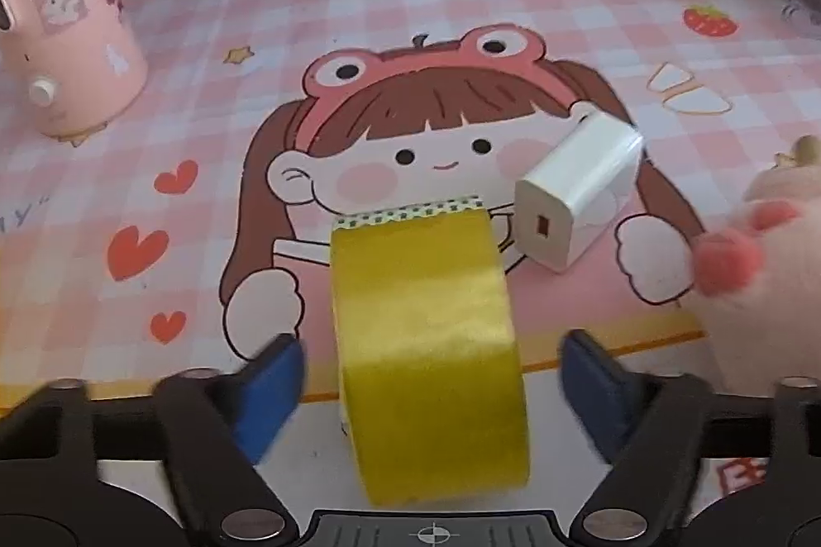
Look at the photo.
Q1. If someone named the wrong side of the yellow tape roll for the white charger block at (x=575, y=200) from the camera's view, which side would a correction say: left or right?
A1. right

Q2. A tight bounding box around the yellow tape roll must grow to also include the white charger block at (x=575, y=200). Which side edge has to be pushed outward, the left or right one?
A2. right

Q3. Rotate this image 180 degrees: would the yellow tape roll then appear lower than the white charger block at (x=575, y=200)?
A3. no

